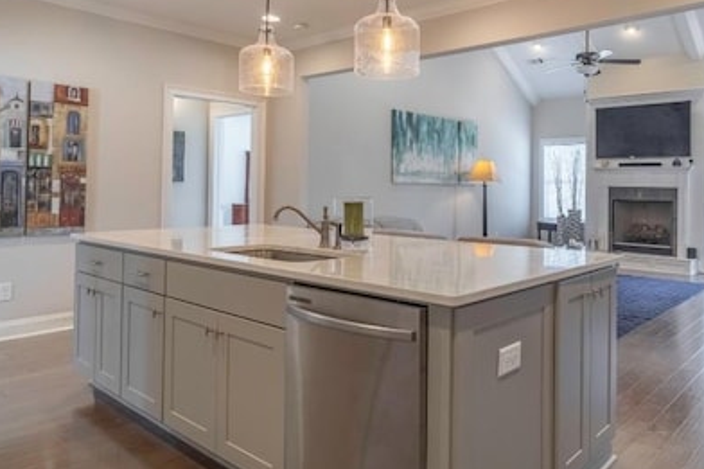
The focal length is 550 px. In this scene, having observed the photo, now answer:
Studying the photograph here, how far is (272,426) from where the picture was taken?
2216 mm

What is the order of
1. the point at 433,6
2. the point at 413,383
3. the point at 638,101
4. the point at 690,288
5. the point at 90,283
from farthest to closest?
the point at 638,101
the point at 690,288
the point at 433,6
the point at 90,283
the point at 413,383

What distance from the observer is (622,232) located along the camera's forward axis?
794 cm

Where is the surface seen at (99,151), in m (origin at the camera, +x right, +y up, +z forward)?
(-2.15, 0.74, 5.10)

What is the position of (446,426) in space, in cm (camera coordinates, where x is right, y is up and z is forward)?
(28, -55, 163)

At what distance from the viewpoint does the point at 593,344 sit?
2.22m

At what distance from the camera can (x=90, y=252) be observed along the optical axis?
334 centimetres

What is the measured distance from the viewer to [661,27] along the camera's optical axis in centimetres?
673

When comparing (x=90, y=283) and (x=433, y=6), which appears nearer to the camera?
(x=90, y=283)

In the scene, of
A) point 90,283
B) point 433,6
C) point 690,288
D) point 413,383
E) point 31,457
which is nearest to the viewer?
point 413,383

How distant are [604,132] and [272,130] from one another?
5020 millimetres

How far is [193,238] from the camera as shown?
3297 millimetres

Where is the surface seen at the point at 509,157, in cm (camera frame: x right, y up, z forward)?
(281, 138, 951)

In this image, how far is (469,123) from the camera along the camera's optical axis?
8532mm

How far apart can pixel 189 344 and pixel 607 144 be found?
23.7ft

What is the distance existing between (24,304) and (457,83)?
20.3 feet

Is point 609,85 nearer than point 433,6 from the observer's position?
No

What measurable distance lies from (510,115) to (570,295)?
807cm

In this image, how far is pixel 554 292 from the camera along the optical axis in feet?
6.47

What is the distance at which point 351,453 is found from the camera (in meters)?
1.89

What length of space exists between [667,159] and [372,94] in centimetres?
425

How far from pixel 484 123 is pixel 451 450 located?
786 cm

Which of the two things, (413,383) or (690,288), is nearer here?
(413,383)
